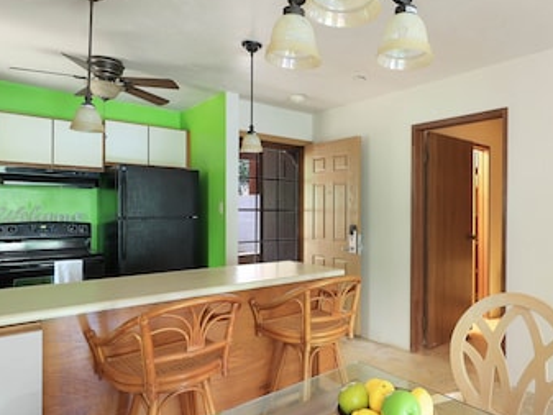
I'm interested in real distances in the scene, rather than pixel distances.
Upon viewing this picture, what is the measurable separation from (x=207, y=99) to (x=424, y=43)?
3.17m

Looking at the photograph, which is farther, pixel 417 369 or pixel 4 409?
pixel 417 369

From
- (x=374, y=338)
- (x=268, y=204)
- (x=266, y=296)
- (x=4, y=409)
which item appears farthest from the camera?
(x=268, y=204)

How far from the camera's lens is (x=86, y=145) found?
13.7ft

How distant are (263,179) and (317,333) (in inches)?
112

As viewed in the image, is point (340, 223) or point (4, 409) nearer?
point (4, 409)

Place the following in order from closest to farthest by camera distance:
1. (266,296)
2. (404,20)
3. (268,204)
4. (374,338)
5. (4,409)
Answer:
(404,20) → (4,409) → (266,296) → (374,338) → (268,204)

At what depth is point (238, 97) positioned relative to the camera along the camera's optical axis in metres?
3.93

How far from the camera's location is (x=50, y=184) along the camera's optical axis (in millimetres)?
3991

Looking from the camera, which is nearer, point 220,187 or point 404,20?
point 404,20

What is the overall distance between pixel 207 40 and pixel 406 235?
2.20 meters

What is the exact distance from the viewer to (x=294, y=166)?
4.74 m

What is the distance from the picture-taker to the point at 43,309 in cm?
172

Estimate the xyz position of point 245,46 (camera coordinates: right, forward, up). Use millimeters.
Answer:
(-172, 2790, 1046)

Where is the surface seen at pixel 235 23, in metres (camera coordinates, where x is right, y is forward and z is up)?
(-0.21, 2.50, 1.06)

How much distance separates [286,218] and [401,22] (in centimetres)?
367

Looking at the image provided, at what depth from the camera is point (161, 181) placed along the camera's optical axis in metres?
3.99

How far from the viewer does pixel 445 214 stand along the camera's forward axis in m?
3.66

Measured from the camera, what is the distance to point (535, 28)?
2199mm

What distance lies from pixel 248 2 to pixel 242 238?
8.98 ft

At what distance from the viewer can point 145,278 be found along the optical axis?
7.87 ft

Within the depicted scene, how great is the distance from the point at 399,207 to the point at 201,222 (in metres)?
1.98

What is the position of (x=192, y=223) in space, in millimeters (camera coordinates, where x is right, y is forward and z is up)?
(-741, 4096, -161)
